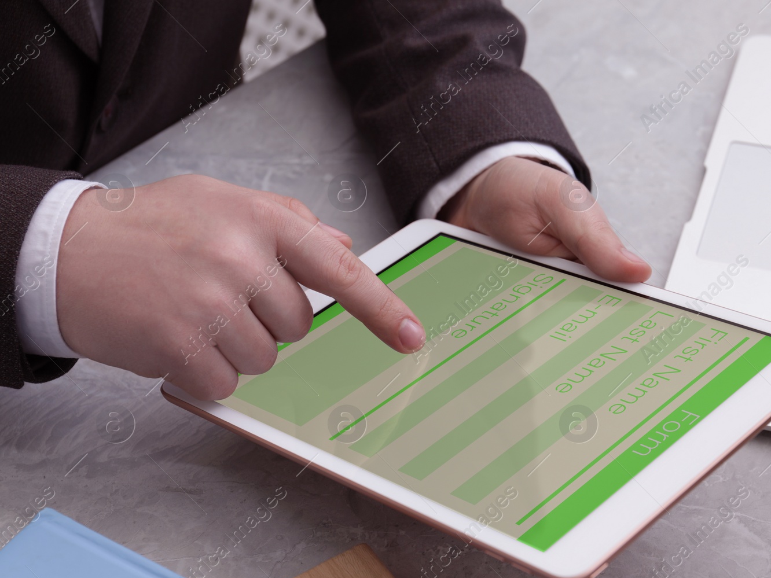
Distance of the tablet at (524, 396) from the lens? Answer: 405 millimeters
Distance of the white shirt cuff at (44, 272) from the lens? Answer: 421 millimeters
